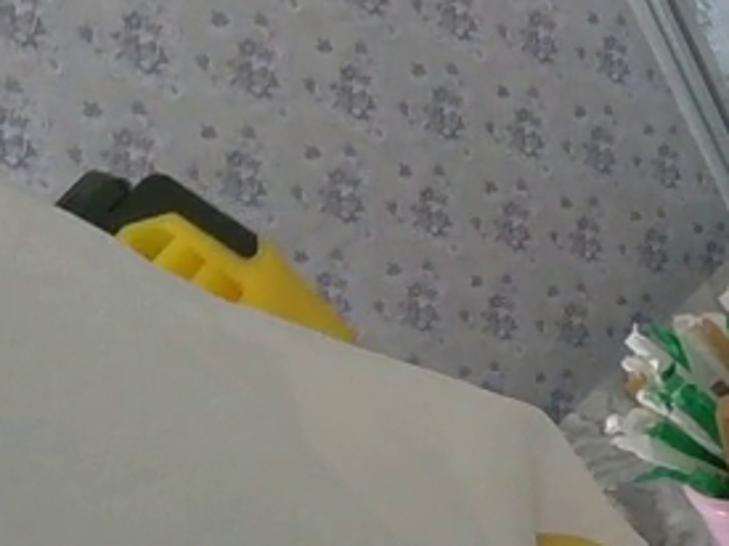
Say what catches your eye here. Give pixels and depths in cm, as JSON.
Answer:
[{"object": "napkin", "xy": [25, 470], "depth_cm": 5.9}]

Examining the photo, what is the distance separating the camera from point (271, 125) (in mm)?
838

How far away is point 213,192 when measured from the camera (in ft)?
2.738

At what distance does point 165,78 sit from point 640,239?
495 mm

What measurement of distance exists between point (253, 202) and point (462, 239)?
0.199m

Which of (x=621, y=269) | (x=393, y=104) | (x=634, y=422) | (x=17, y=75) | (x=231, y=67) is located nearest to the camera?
(x=634, y=422)

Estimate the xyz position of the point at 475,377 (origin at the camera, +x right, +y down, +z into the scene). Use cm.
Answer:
(10.6, 9.8, 97.9)

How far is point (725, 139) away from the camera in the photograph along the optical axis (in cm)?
100.8

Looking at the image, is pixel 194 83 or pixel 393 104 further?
pixel 393 104

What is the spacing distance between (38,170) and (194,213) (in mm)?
584

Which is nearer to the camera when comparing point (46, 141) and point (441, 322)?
point (46, 141)

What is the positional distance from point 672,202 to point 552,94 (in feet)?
0.627

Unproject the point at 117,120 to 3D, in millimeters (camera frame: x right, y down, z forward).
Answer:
(-180, -114, 791)

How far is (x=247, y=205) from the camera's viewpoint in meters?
0.848

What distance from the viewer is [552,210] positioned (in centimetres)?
96.8

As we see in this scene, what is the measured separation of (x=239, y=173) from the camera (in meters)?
0.837

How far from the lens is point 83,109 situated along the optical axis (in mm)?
779

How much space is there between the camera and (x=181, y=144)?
32.02 inches
